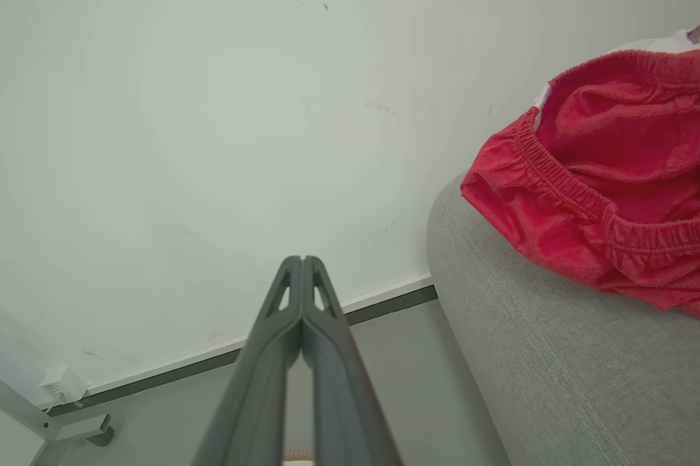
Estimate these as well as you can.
Query: If every pixel's y were replaced by height minus y, which side would the white plug box at (63,384) land on, left or right?
Result: Left
Query: If you ran np.fliplr on the photo, which side would the clothing appear on, right or left?
Result: Left
Query: Suppose the picture is shown in a mirror. Does the clothing then appear on the right?
Result: No
